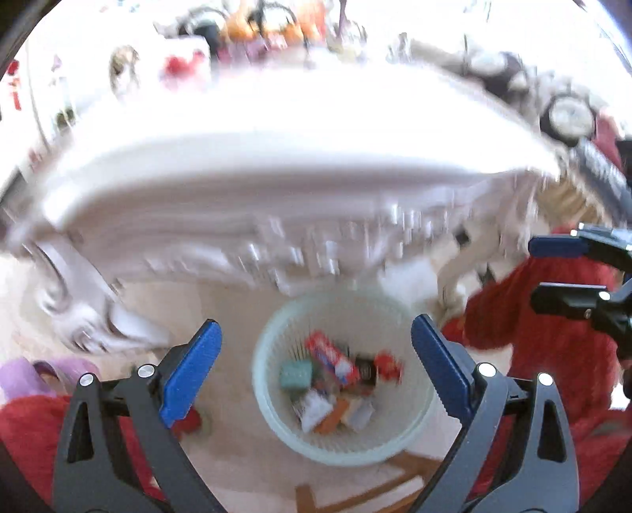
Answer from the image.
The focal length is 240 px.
1. Measure how far the red wrapper @ 332,355 and the white table @ 277,190 are from each other.
A: 18.2 inches
B: 12.2 inches
B: 12.2 inches
2. farther from camera: the white table @ 277,190 or the teal box @ 295,375?
A: the white table
B: the teal box
B: the teal box
3. Need to know the nearer one: the red wrapper @ 332,355 or the surface at 414,106.
A: the surface at 414,106
B: the red wrapper @ 332,355
A: the surface at 414,106
4. Is the camera closer to the surface at 501,355 than to the surface at 257,73?
A: Yes
B: No
B: No
5. Is distance camera to the surface at 216,253 smaller than 19 inches?
A: Yes
B: No
A: Yes
6. Need depth of the surface at 498,212 from the camera.
A: 13.5 inches
B: 4.2 inches
C: 2.4 inches
D: 7.6 inches
A: 13.5 inches
